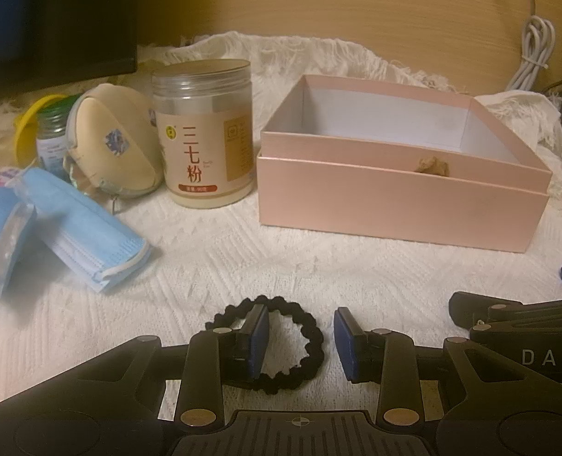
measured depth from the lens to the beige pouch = 9.3 in
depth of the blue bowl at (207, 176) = not in this picture
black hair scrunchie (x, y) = (313, 338)
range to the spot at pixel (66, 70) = 13.3 in
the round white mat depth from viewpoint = round white mat not visible
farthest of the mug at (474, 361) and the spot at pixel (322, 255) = not in view
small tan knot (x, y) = (431, 166)
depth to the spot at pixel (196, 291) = 7.4 in
